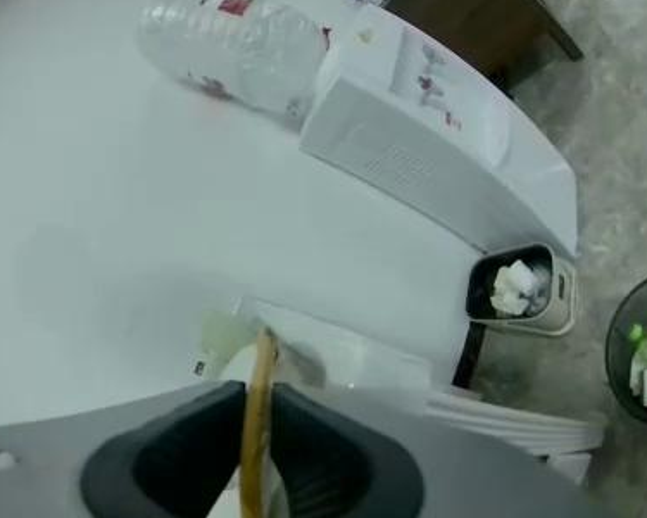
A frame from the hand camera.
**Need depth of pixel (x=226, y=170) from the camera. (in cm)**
59cm

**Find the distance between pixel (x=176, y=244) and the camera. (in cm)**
52cm

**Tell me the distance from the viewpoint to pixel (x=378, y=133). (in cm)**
53cm

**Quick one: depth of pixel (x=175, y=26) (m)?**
0.38m

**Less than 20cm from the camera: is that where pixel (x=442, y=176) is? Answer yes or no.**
no

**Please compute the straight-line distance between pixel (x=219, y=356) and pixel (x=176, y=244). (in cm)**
27cm

